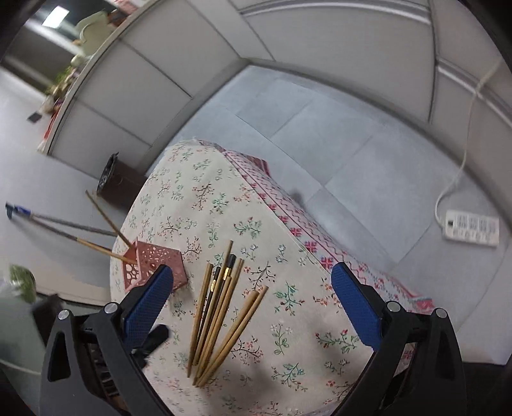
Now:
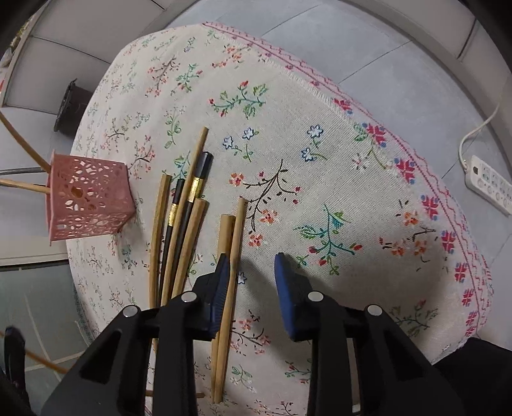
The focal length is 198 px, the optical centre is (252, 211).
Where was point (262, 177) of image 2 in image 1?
[259, 269]
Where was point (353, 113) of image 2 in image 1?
[301, 236]
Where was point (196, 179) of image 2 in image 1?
[227, 268]
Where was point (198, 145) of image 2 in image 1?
[227, 249]
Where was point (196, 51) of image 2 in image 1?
[223, 182]
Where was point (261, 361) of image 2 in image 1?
[258, 368]
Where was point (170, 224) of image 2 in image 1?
[211, 290]
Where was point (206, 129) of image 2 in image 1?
[232, 241]
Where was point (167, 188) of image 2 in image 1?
[210, 271]
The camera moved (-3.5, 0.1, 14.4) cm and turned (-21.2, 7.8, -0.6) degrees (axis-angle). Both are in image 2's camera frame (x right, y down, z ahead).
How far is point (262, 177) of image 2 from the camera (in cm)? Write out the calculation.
In image 1: (259, 269)
Lens distortion: small
Corrected for the turn = (259, 269) rotated by (21.2, -7.8, 0.6) degrees = (232, 194)
Disparity in x = 232 − 262 = -30 px
Pixels from centre = 232 − 252 = -20 px
Depth = (focal length × move right − pixels from centre × move ahead) ÷ disparity = (198 × (-3.5) − (-20) × 14.4) ÷ (-30) = (-693 − (-288)) ÷ (-30) = -405 ÷ (-30) = 13.5 cm
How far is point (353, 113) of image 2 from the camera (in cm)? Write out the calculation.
In image 1: (301, 236)
Lens distortion: too large to triangulate
Depth ≈ 9.9 cm
